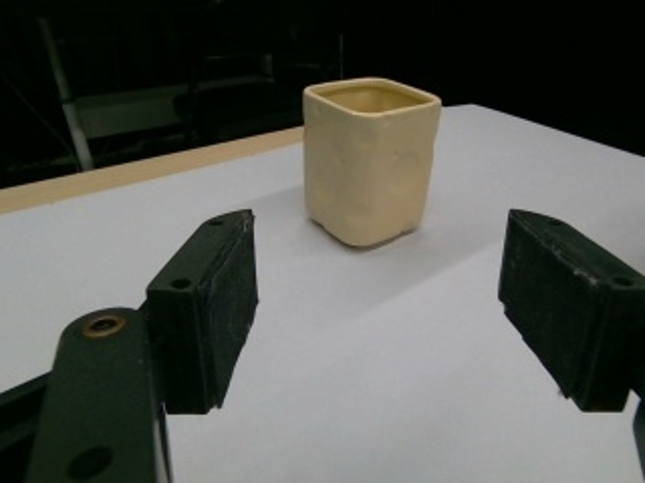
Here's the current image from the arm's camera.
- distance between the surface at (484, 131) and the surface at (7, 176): 183 centimeters
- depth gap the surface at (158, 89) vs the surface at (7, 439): 159 centimeters
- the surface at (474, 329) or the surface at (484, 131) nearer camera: the surface at (474, 329)
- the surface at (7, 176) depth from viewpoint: 173 centimeters
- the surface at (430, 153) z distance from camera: 32 centimeters
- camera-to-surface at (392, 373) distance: 24 centimeters
